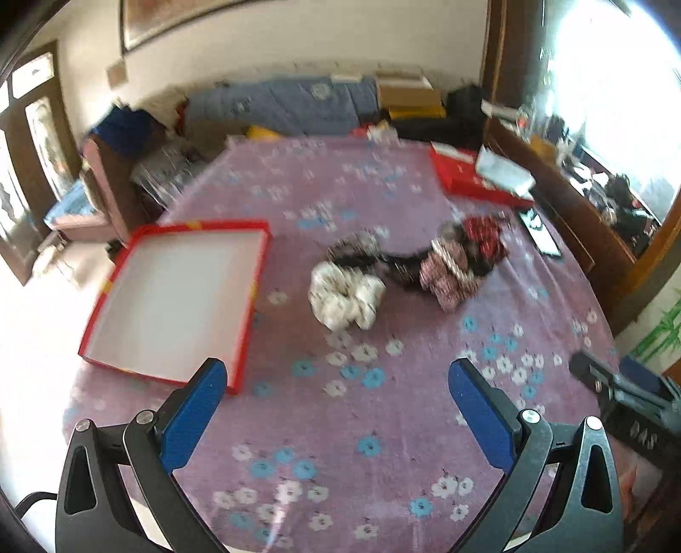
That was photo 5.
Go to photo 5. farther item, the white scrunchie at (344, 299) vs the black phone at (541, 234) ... black phone
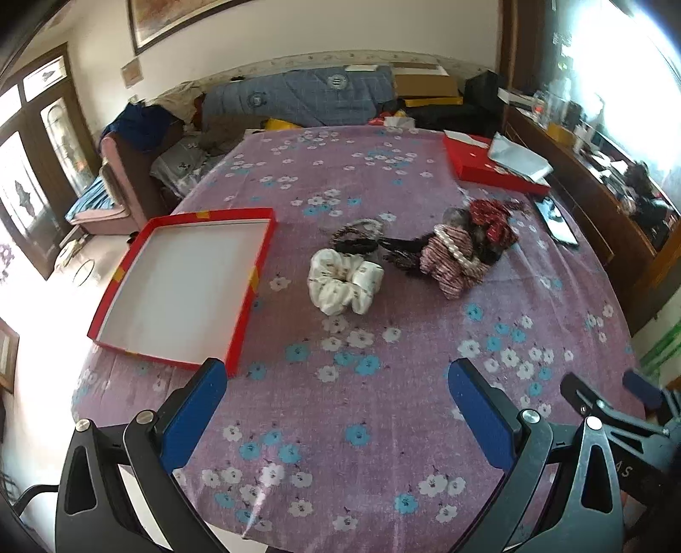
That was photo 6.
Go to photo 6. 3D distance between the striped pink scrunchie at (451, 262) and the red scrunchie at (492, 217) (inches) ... 3.4
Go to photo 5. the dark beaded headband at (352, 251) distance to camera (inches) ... 15.2
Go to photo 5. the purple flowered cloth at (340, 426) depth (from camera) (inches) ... 9.1
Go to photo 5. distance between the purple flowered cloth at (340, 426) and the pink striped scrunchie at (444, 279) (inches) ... 8.0
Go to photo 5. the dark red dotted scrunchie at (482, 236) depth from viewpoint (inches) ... 12.2
